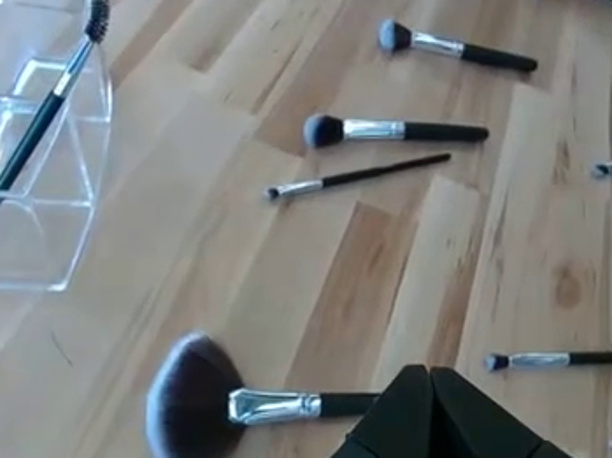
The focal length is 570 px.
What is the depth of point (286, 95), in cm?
42.0
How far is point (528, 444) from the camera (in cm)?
7.4
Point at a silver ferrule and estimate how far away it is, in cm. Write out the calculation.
Location: (258, 407)
Edges: (228, 406), (320, 406)
Apparent size = 320 - 228 = 92 px
Real size ≈ 4.6 cm
Depth = focal length * real size / apparent size = 570 * 4.6 / 92 = 28.5 cm
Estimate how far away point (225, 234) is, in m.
0.35
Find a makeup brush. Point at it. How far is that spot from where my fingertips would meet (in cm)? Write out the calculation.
Where the fingertips would meet: pixel (437, 398), depth ≈ 11.0 cm
Makeup brush: pixel (398, 37), depth ≈ 47.4 cm
Ahead = object depth - fingertip depth = 47.4 - 11.0 = 36.4 cm
Right of the fingertips ≈ 0.2 cm
Down from the fingertips ≈ -23.7 cm
Straight-line distance = sqrt(ahead^2 + right^2 + down^2) = sqrt(36.4^2 + 0.2^2 + (-23.7)^2) = 43.4 cm
